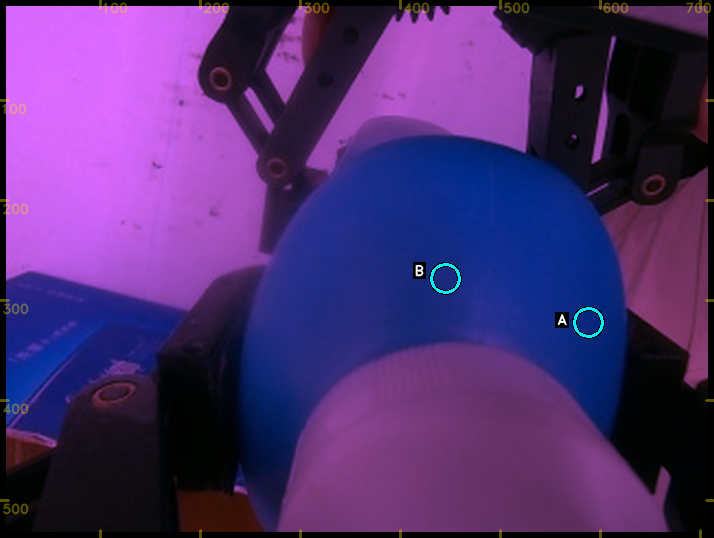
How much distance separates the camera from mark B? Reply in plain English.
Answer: About 6.6 cm from the camera.
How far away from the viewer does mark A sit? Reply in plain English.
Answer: The camera is 7.2 cm from mark A.
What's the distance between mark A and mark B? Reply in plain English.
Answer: About 2.5 cm.
